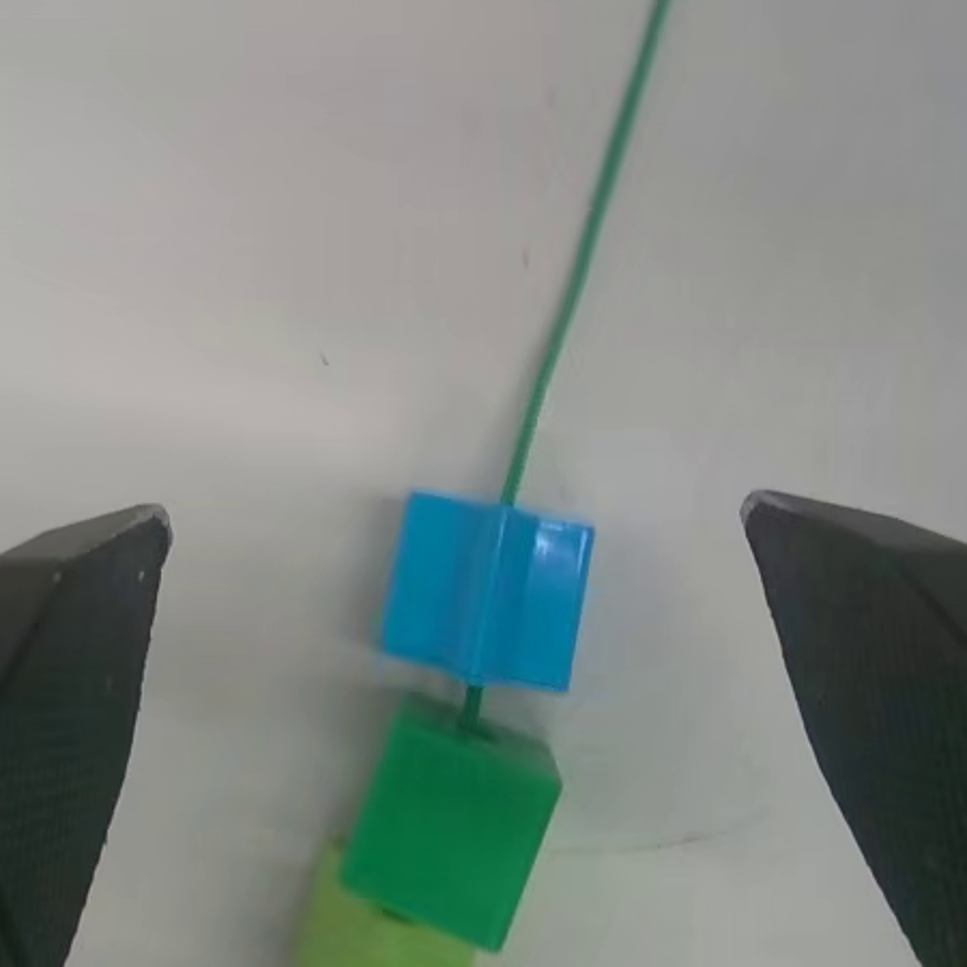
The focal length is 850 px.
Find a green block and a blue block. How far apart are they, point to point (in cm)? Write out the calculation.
Green block: at (441, 849), depth: about 13.1 cm
Blue block: at (491, 579), depth: about 13.5 cm
Offset in the image plane: about 4.2 cm
Depth offset = 13.5 - 13.1 = 0.4 cm
Straight-line distance = sqrt(offset in the image plane^2 + depth offset^2) = sqrt(4.2^2 + 0.4^2) = 4.2 cm
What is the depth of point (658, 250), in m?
0.165
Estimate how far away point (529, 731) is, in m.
0.156
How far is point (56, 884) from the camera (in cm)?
7.1
